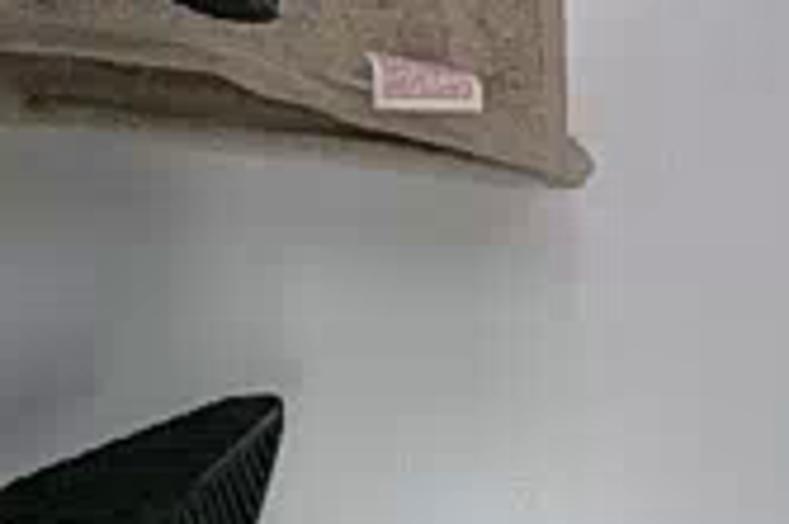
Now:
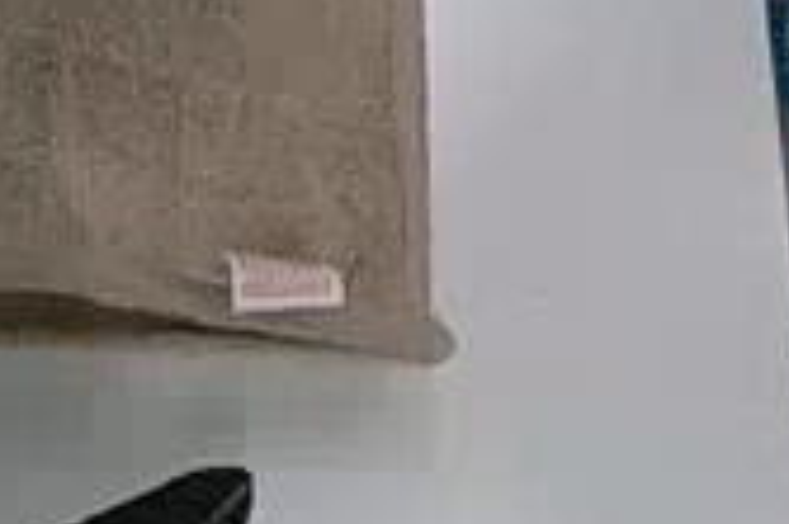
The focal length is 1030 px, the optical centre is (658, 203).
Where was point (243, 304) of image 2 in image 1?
[384, 103]
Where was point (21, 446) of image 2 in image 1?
[166, 233]
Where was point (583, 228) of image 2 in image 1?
[716, 76]
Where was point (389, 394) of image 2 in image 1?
[520, 221]
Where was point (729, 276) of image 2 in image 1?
out of view
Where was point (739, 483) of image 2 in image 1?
out of view
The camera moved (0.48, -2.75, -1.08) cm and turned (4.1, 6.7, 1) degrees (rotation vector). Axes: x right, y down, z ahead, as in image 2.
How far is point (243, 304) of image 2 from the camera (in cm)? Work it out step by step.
In image 1: (384, 103)
Lens distortion: small
Corrected for the turn = (384, 103) rotated by (-4.1, -6.7, -1) degrees = (251, 181)
Parallax in y = 181 − 304 = -123 px
Pixels from centre = 181 − 203 = -22 px
Depth = (focal length × move down − pixels from centre × move ahead) ÷ parallax = (1030 × (-2.75) − (-22) × (-1.08)) ÷ (-123) = (-2832.5 − 23.76) ÷ (-123) = -2856.26 ÷ (-123) = 23.2 cm
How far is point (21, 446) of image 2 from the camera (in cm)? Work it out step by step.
In image 1: (166, 233)
Lens distortion: small
Corrected for the turn = (166, 233) rotated by (-4.1, -6.7, -1) degrees = (7, 322)
Parallax in y = 322 − 446 = -124 px
Pixels from centre = 322 − 203 = 119 px
Depth = (focal length × move down − pixels from centre × move ahead) ÷ parallax = (1030 × (-2.75) − 119 × (-1.08)) ÷ (-124) = (-2832.5 − (-128.52)) ÷ (-124) = -2703.98 ÷ (-124) = 21.8 cm
